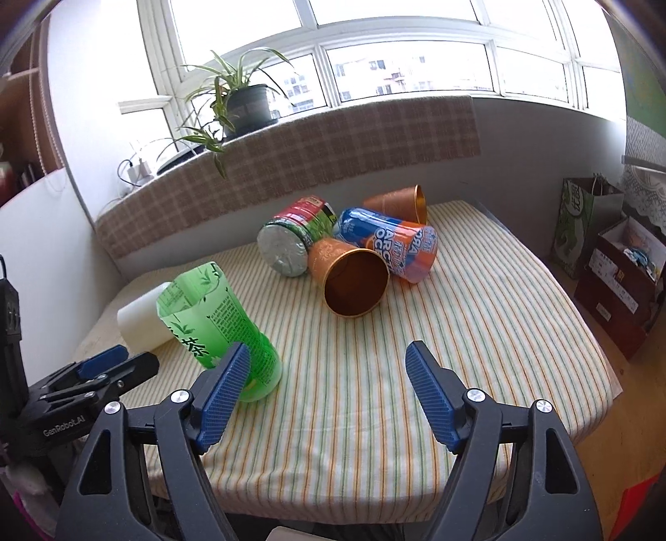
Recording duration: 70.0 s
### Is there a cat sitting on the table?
No, there isn't.

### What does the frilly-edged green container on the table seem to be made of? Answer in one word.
Plastic

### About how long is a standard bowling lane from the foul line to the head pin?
About 18 metres (60 feet)

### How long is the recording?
70.0 s

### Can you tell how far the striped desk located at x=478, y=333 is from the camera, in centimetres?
20.2 cm, roughly.

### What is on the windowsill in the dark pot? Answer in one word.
Plant

